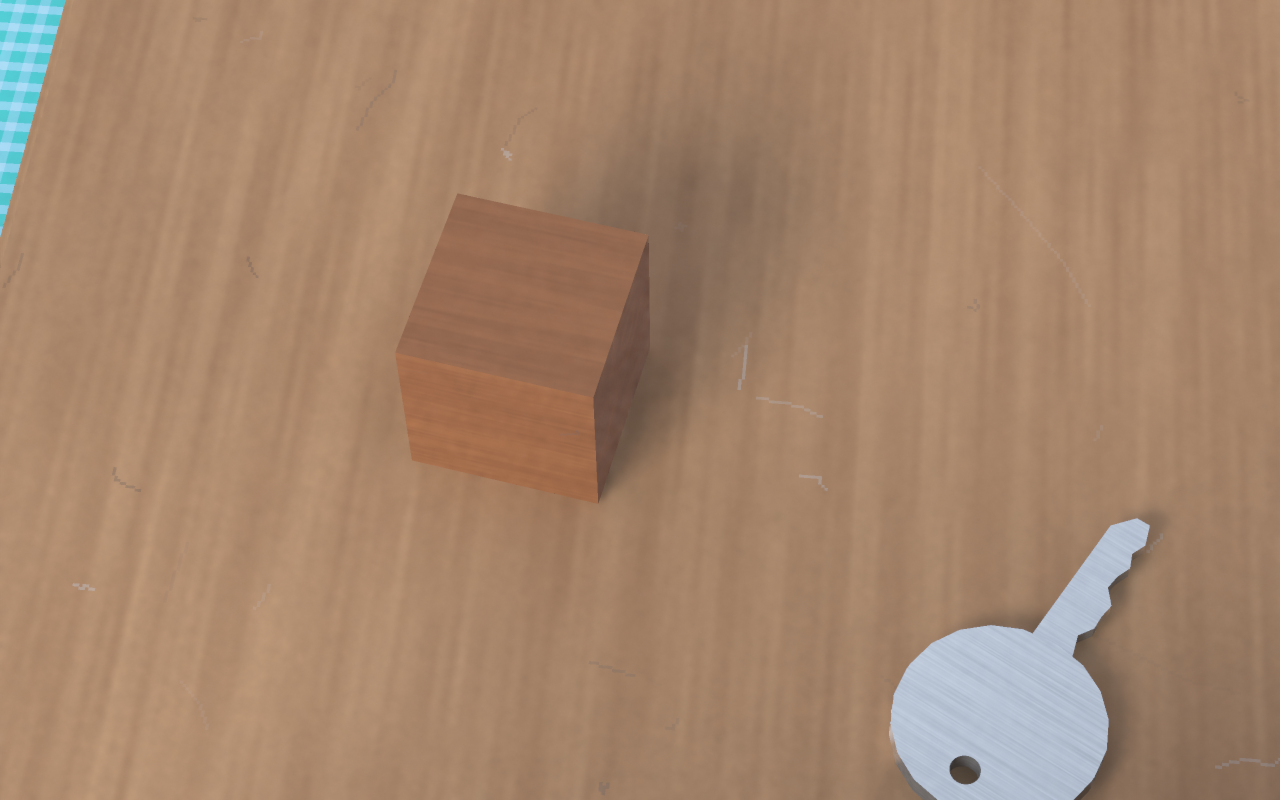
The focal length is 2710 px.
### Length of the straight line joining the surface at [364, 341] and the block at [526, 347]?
approximately 4.1 cm

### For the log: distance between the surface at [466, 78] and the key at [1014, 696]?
approximately 12.9 cm

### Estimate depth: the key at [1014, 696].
approximately 34.8 cm

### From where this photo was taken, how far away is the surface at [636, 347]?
approximately 37.0 cm

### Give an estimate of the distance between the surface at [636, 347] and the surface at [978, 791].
approximately 7.7 cm

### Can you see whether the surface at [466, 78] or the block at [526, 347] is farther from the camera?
the surface at [466, 78]

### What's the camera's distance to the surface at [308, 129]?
approximately 40.3 cm

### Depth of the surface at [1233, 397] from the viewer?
approximately 37.6 cm

